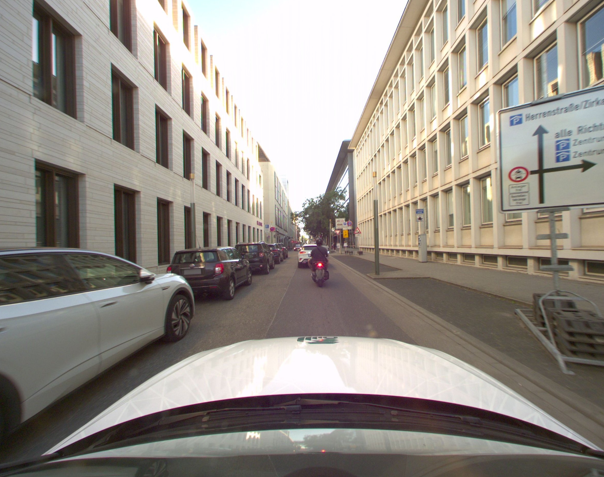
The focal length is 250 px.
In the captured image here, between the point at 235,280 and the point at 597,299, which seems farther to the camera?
the point at 235,280

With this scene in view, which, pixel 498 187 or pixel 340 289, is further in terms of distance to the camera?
pixel 340 289

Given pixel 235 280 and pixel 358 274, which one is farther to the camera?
pixel 358 274

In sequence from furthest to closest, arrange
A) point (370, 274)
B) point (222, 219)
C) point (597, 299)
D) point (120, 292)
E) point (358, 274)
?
point (222, 219) > point (358, 274) > point (370, 274) > point (597, 299) > point (120, 292)

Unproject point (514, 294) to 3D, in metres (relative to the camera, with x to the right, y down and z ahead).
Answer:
(5.16, 1.34, 5.75)

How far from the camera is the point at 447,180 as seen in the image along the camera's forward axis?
42.0ft

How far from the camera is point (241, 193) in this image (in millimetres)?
25348

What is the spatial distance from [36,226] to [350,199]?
5303 centimetres

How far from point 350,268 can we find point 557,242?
895 cm

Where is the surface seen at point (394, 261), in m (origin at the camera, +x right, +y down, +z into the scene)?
(6.20, 1.50, 16.30)

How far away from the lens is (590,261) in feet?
20.7

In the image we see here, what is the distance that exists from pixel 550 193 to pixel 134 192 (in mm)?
12175

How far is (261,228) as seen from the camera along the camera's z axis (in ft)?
118

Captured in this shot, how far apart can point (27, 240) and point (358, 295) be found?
829 centimetres

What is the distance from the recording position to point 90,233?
7864mm

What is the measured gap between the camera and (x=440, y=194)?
13.1 m

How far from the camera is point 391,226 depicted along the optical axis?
71.3ft

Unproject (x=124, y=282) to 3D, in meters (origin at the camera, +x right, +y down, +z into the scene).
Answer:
(-2.21, 0.54, 3.22)

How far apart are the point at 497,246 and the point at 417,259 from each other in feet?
22.3

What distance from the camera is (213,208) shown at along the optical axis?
17.8 metres

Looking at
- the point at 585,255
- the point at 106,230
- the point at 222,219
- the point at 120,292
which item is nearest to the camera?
the point at 120,292

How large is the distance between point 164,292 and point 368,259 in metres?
16.9

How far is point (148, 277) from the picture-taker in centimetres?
339
